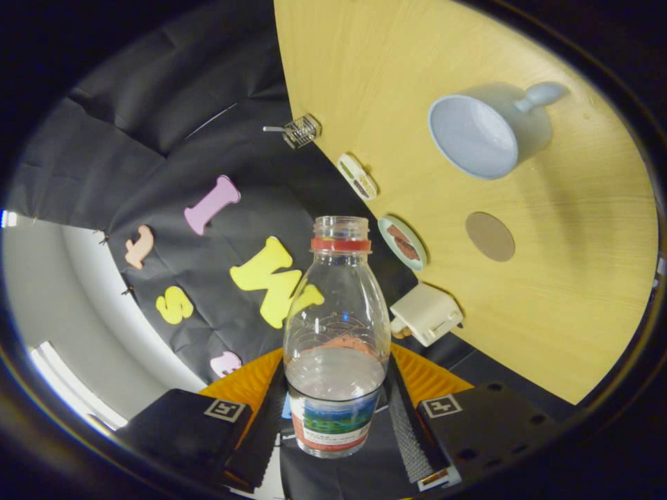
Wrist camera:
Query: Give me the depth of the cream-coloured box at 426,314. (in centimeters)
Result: 55.9 cm
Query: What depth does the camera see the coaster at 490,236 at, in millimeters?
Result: 320 mm
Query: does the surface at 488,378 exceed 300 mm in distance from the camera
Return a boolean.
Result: true
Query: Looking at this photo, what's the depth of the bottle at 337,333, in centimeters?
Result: 10.0 cm
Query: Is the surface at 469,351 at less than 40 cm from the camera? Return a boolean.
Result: false
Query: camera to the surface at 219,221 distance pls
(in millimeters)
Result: 871 mm
